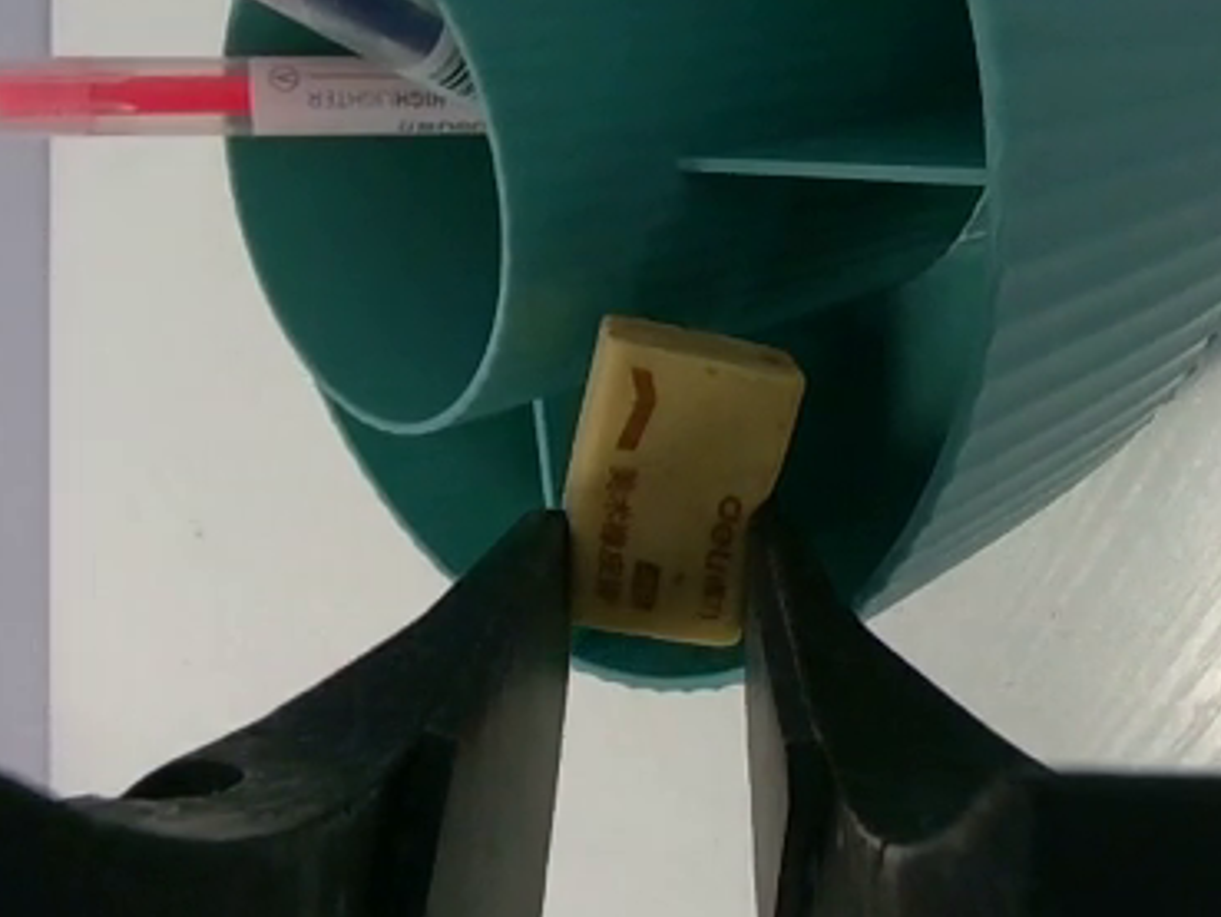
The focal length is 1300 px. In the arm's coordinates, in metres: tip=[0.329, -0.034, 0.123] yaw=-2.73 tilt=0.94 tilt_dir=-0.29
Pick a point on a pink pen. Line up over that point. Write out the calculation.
Pink pen: at (316, 97)
Spot straight below the gripper: (656, 544)
Gap right in the image: about -0.052 m
Gap up in the image: about 0.048 m
Image right, in the arm's axes = (cos(yaw), sin(yaw)) = (cos(-2.73), sin(-2.73)) = (-0.916, -0.400)
Image up, in the arm's axes = (-sin(yaw), cos(yaw)) = (0.400, -0.916)
Move = gap right * image right + gap up * image up = -0.052 * (-0.916, -0.400) + 0.048 * (0.400, -0.916) = (0.067, -0.023) m
Target = tip + move = (0.329, -0.034) + (0.067, -0.023) = (0.396, -0.057) m
Distance to move = sqrt(0.067^2 + (-0.023)^2) = 0.071 m
Lined up before the move (within 0.02 m)? 0.071 >= 0.02, so no
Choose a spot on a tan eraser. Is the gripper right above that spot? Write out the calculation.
Tan eraser: at (689, 412)
Spot straight below the gripper: (656, 544)
Gap right in the image: about 0.005 m
Gap up in the image: about 0.017 m
Image right, in the arm's axes = (cos(yaw), sin(yaw)) = (cos(-2.73), sin(-2.73)) = (-0.916, -0.400)
Image up, in the arm's axes = (-sin(yaw), cos(yaw)) = (0.400, -0.916)
Move = gap right * image right + gap up * image up = 0.005 * (-0.916, -0.400) + 0.017 * (0.400, -0.916) = (0.002, -0.018) m
Target = tip + move = (0.329, -0.034) + (0.002, -0.018) = (0.331, -0.052) m
Distance to move = sqrt(0.002^2 + (-0.018)^2) = 0.018 m
Lined up (within 0.02 m)? 0.018 < 0.02, so yes
